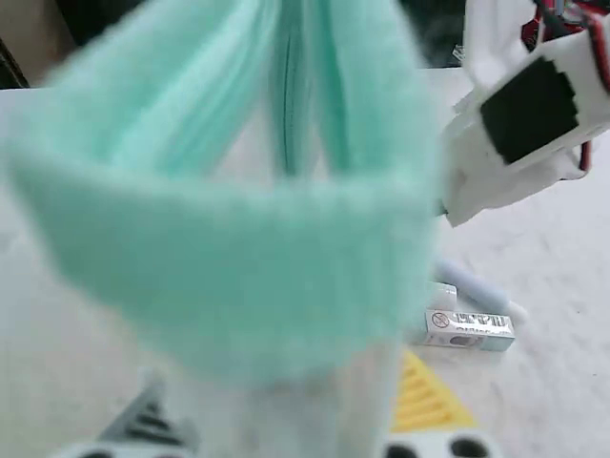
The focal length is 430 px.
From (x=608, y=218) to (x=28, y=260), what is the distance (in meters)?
0.418

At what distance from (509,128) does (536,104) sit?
0.043ft

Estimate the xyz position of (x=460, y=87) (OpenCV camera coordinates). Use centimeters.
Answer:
(16.3, -14.8, 45.0)

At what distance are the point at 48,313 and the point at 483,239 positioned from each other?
289 mm

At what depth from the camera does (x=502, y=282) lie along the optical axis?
284mm

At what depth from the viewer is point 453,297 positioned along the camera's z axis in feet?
0.876

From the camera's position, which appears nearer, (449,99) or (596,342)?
(596,342)

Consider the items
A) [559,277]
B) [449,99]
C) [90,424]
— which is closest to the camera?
[90,424]

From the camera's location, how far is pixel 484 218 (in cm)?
32.4

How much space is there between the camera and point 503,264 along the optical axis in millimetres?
294

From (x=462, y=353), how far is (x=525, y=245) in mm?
107

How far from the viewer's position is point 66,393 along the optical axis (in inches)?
8.94

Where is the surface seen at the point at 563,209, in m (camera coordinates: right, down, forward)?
(0.202, -0.016, 0.336)

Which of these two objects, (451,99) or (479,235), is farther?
(451,99)

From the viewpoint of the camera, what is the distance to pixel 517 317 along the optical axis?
26.8 centimetres

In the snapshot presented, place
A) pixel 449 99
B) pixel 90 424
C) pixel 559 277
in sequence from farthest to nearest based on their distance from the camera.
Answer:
pixel 449 99
pixel 559 277
pixel 90 424

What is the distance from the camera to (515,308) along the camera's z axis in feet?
0.887

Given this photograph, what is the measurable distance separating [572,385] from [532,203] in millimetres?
147

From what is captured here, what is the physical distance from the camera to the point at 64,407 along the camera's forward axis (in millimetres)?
222

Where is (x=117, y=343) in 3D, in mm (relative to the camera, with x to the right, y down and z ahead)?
(-107, 65, 249)

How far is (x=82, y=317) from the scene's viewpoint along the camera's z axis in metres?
0.259

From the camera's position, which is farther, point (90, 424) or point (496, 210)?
point (496, 210)
